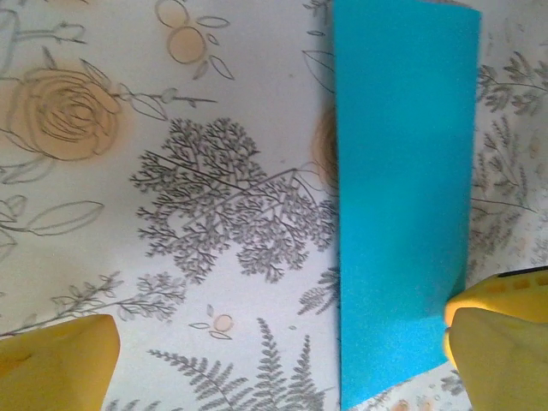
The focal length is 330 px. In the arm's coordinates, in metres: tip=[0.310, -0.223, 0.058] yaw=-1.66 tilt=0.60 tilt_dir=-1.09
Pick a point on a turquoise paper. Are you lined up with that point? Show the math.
Turquoise paper: pixel (406, 53)
Spot straight below the gripper: (228, 282)
Offset right in the image ≈ 0.087 m
Offset up in the image ≈ 0.094 m
Image right, in the arm's axes = (cos(yaw), sin(yaw)) = (cos(-1.66), sin(-1.66)) = (-0.089, -0.996)
Image up, in the arm's axes = (-sin(yaw), cos(yaw)) = (0.996, -0.089)
Move = offset right × image right + offset up × image up = 0.087 × (-0.089, -0.996) + 0.094 × (0.996, -0.089) = (0.086, -0.095) m
New position = tip + move = (0.310, -0.223) + (0.086, -0.095) = (0.396, -0.318) m
Distance to move = √(0.086² + (-0.095)²) = 0.128 m
Lined up (within 0.02 m)? 0.128 ≥ 0.02, so no
